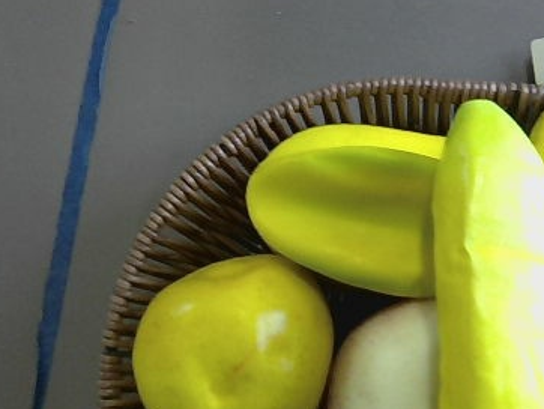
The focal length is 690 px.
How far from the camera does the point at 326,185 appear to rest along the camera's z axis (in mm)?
245

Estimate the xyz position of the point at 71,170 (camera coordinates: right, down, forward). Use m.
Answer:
(-0.096, -0.016, 0.335)

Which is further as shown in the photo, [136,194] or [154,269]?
[136,194]

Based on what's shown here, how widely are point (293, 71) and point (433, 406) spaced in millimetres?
172

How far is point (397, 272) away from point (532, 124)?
8.7 centimetres

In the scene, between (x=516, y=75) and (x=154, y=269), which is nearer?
(x=154, y=269)

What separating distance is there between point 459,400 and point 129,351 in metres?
0.141

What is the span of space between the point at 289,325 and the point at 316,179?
0.052m

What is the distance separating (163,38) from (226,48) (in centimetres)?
3.2

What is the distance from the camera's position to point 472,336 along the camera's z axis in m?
0.190

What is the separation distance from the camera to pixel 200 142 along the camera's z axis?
0.328 m

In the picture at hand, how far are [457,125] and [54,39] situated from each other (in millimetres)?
217

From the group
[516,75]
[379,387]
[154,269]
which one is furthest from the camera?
[516,75]

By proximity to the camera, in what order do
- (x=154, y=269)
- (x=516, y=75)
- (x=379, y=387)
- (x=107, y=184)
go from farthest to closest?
(x=107, y=184) → (x=516, y=75) → (x=154, y=269) → (x=379, y=387)

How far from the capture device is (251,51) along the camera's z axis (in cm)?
33.1

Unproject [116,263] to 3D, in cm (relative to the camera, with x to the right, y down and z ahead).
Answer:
(-7.2, 2.7, 32.6)

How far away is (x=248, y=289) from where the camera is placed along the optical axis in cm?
24.0

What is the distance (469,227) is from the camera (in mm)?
198

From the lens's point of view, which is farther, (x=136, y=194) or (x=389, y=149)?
(x=136, y=194)

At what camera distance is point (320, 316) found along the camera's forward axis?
247mm

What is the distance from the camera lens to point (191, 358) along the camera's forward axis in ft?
0.755

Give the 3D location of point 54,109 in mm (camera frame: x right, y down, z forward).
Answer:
(-106, -47, 341)

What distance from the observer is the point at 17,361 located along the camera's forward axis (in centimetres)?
32.6
